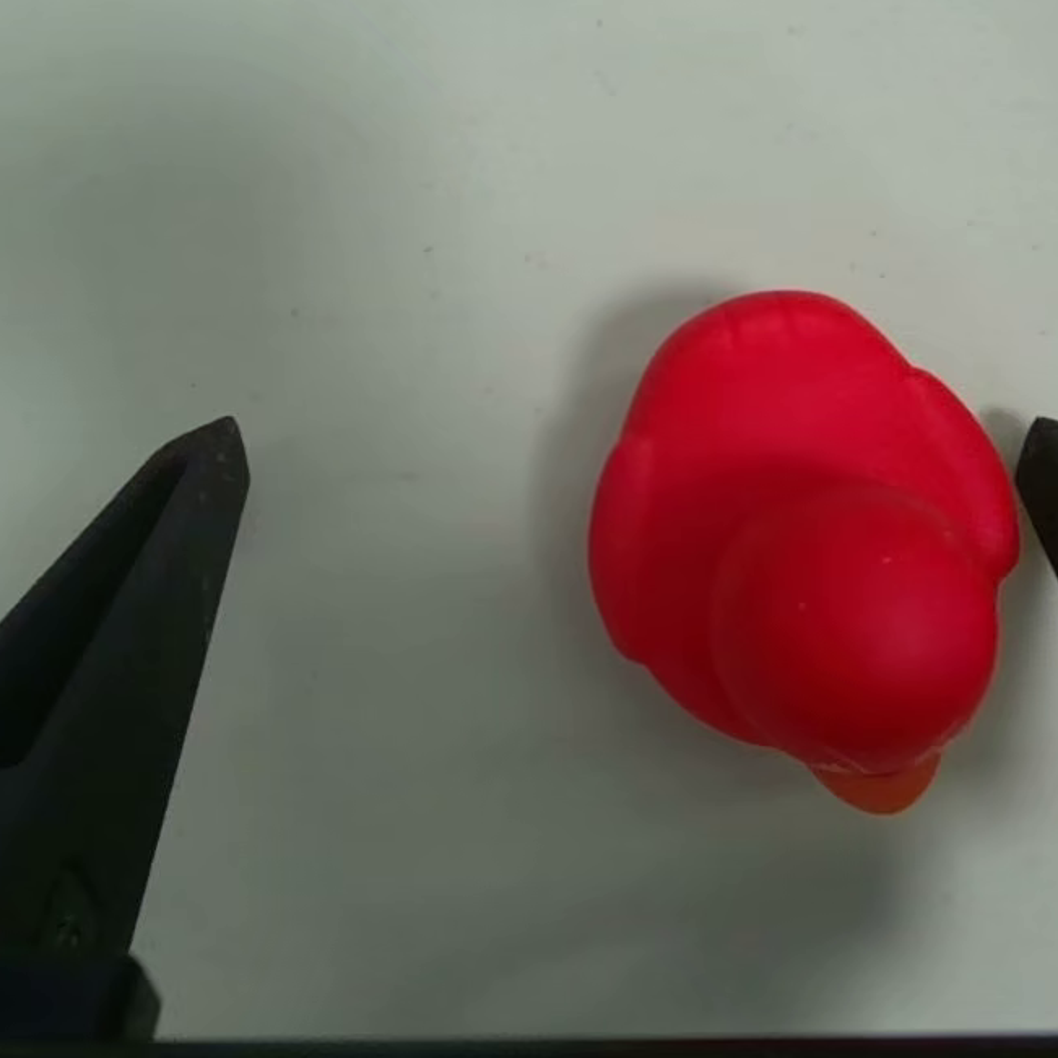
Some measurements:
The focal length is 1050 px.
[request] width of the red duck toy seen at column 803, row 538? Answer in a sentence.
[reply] A gripper closing on the red duck toy seen at column 803, row 538 needs an opening of about 1.7 inches.
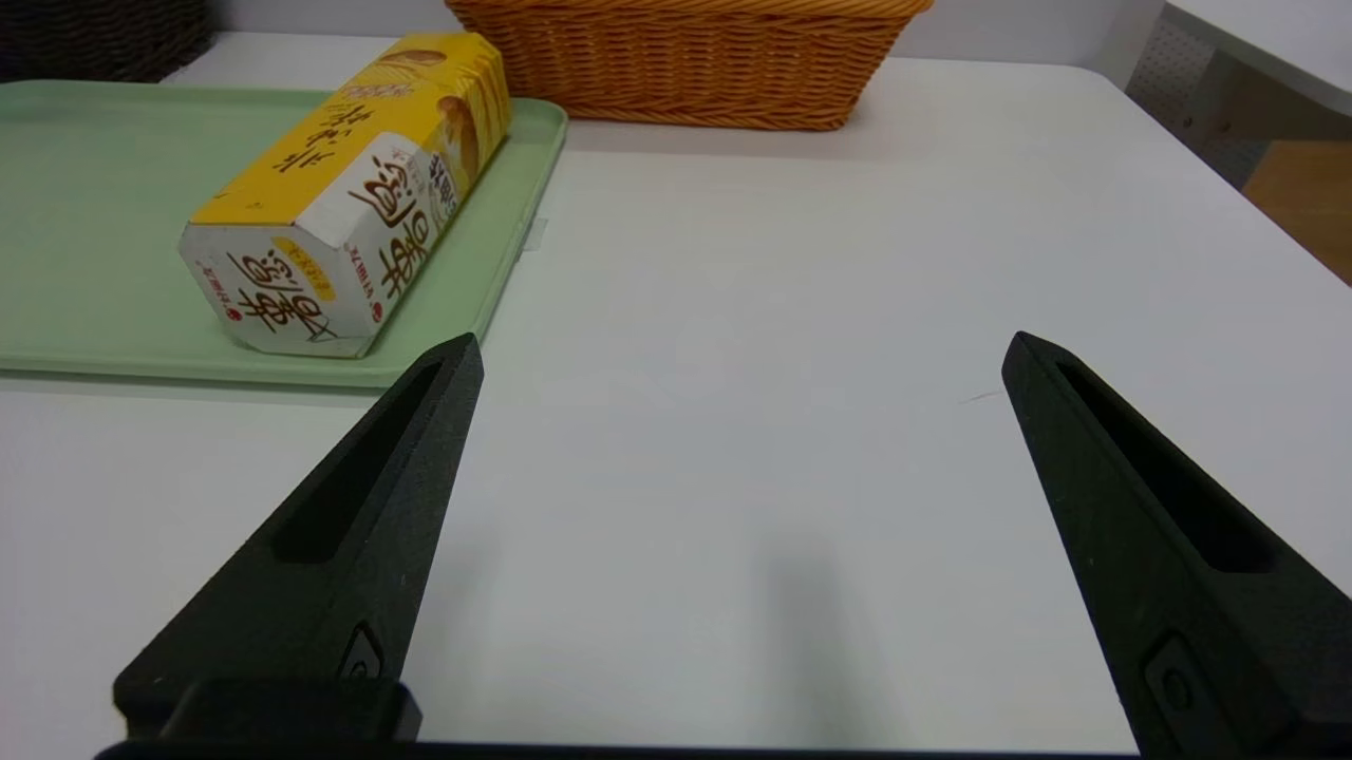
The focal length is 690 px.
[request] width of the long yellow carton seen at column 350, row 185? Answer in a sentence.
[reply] A gripper closing on the long yellow carton seen at column 350, row 185 needs an opening of about 3.0 inches.
